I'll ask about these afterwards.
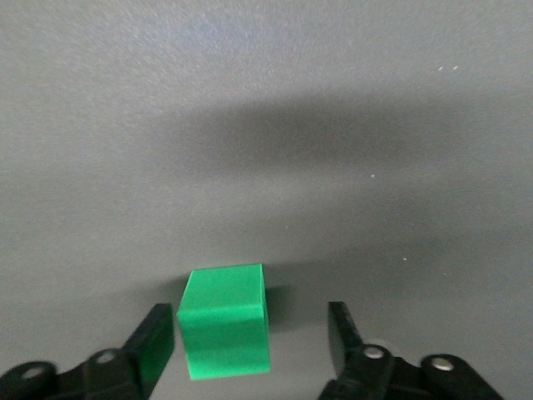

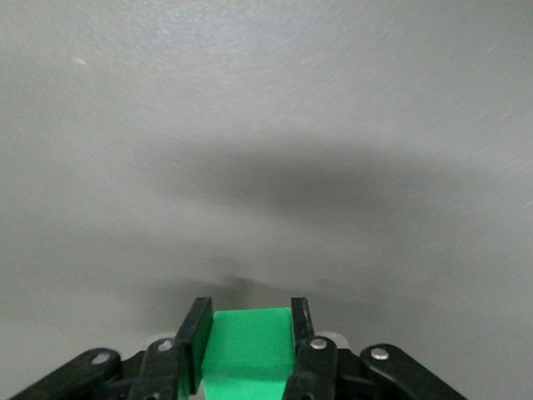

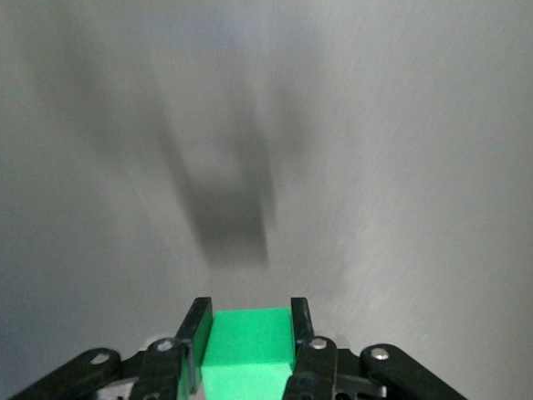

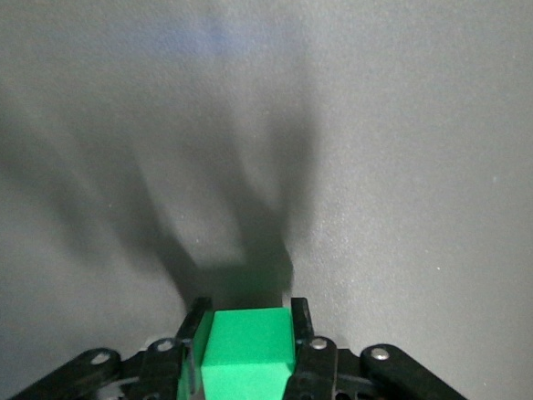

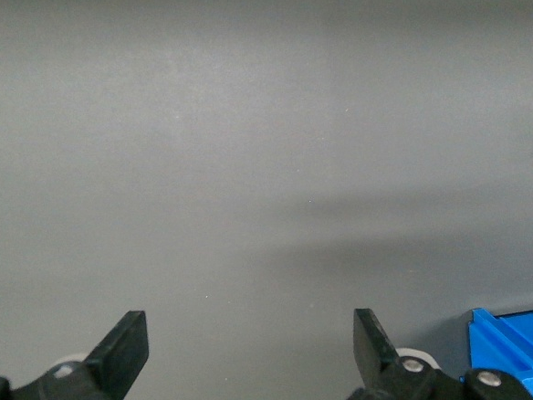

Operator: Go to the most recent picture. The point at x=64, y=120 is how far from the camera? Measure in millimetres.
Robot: 493 mm.
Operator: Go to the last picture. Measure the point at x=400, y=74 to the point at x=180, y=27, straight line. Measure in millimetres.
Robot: 301 mm.
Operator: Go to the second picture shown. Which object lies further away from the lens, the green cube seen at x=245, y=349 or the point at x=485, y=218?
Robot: The point at x=485, y=218.
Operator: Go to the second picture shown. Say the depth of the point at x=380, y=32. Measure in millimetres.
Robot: 157 mm.
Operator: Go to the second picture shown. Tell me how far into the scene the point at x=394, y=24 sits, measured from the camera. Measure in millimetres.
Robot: 156 mm.
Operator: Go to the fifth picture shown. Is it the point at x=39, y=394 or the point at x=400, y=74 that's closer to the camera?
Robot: The point at x=39, y=394.
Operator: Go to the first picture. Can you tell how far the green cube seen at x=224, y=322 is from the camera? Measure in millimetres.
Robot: 140 mm.
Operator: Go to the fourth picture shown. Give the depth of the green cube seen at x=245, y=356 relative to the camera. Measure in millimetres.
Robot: 126 mm.
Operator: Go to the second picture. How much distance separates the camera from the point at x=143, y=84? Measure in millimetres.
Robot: 167 mm.
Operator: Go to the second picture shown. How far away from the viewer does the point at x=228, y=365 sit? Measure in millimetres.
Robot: 128 mm.
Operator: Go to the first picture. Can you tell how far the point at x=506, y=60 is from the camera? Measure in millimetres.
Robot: 145 mm.
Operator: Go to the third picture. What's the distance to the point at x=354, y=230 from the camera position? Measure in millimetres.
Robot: 205 mm.
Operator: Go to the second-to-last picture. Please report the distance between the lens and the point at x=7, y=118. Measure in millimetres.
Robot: 132 mm.
